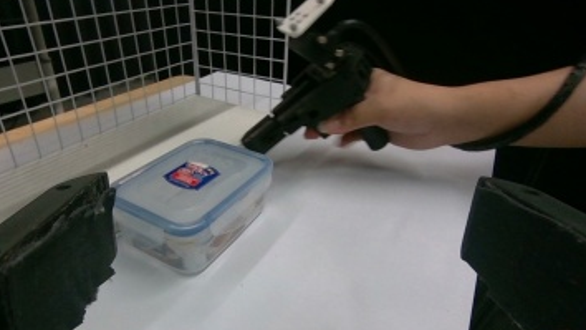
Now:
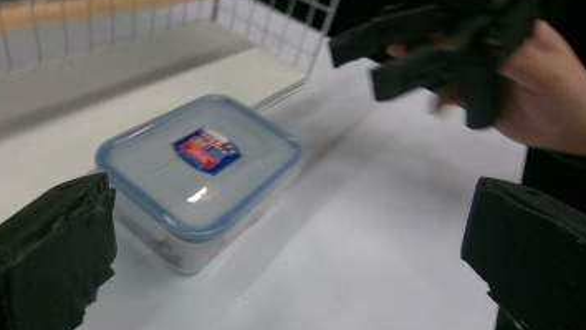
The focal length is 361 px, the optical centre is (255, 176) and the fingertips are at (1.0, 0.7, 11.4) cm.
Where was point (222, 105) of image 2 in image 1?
[202, 145]
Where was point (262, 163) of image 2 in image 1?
[237, 175]
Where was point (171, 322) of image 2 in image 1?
[179, 311]
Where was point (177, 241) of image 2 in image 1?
[173, 238]
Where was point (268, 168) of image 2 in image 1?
[243, 178]
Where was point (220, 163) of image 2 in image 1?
[203, 181]
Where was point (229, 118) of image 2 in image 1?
[208, 152]
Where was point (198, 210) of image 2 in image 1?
[187, 213]
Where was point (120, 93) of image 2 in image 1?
[125, 158]
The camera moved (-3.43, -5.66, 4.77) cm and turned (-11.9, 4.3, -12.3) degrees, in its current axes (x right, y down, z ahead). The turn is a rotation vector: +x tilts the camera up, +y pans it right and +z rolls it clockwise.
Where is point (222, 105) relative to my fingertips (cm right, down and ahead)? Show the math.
Same point in image 1: (202, 145)
Lens distortion: small
Without the rotation = (202, 145) rotated by (11.9, -4.3, 12.3) degrees = (188, 52)
Shift in y = 52 − 105 = -53 px
Pixels from centre = 52 − 176 = -124 px
Depth = (focal length × move down − pixels from centre × move ahead) / shift = (361 × (-5.66) − (-124) × 4.77) / (-53) = (-2043.26 − (-591.48)) / (-53) = -1451.78 / (-53) = 27.4 cm
Right of the camera = (x − centre x) × depth / focal length = (222 − 255) × 27.4 / 361 = -2.5 cm
Down from the camera = (y − centre y) × depth / focal length = (105 − 176) × 27.4 / 361 = -5.4 cm
From the fingertips = (right, down, depth) − fingertips = (-2.5, -5.4, 27.4) − (1.0, 0.7, 11.4) = (-3.5, -6.1, 16.0) cm
Between the fingers? no
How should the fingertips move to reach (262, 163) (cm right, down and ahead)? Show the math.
Same point in image 1: (237, 175)
Lens distortion: small
Without the rotation = (237, 175) rotated by (11.9, -4.3, 12.3) degrees = (218, 92)
Shift in y = 92 − 163 = -71 px
Pixels from centre = 92 − 176 = -84 px
Depth = (focal length × move down − pixels from centre × move ahead) / shift = (361 × (-5.66) − (-84) × 4.77) / (-71) = (-2043.26 − (-400.68)) / (-71) = -1642.58 / (-71) = 23.1 cm
Right of the camera = (x − centre x) × depth / focal length = (262 − 255) × 23.1 / 361 = 0.4 cm
Down from the camera = (y − centre y) × depth / focal length = (163 − 176) × 23.1 / 361 = -0.8 cm
From the fingertips = (right, down, depth) − fingertips = (0.4, -0.8, 23.1) − (1.0, 0.7, 11.4) = (-0.6, -1.5, 11.7) cm
Between the fingers? no
